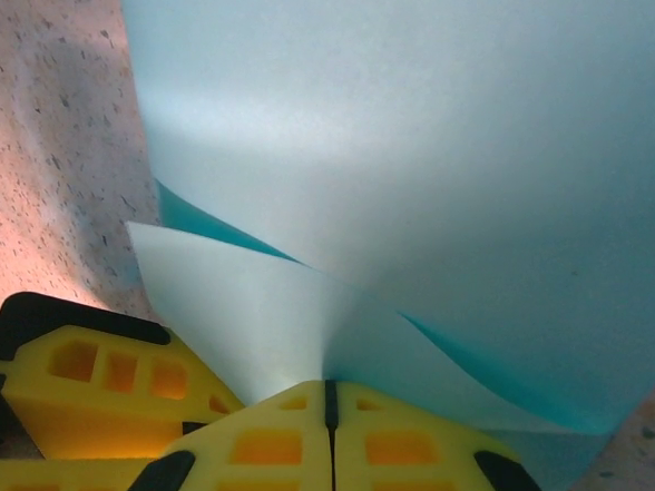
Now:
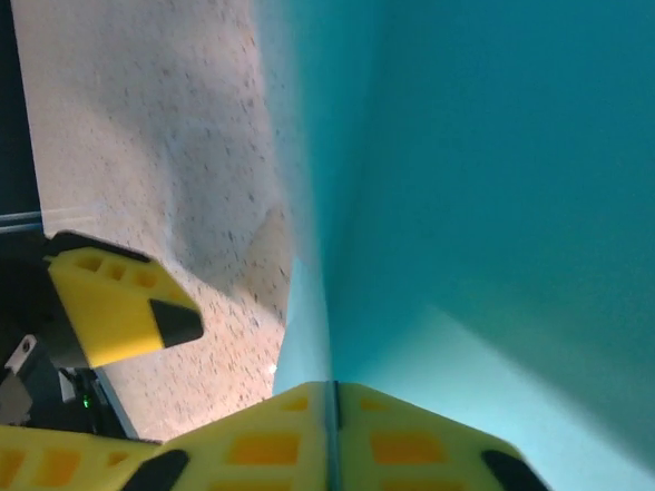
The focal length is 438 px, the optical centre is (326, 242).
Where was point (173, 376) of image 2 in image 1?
hidden
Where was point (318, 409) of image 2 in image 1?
on the gripper
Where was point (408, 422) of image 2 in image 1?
on the gripper
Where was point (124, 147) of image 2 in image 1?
out of view
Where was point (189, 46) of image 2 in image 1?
out of view
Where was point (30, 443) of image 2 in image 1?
out of view
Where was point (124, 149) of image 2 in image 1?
out of view
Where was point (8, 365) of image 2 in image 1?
out of view
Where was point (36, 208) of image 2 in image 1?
out of view
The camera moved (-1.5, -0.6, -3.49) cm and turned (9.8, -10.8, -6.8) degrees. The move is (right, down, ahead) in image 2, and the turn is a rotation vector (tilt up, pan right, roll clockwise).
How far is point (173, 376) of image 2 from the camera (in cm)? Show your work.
In image 1: hidden, so can't triangulate
Depth by eye ≈ 28.6 cm
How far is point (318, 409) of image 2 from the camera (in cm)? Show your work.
In image 1: it moves with the camera, so can't triangulate
Depth by eye ≈ 7.6 cm
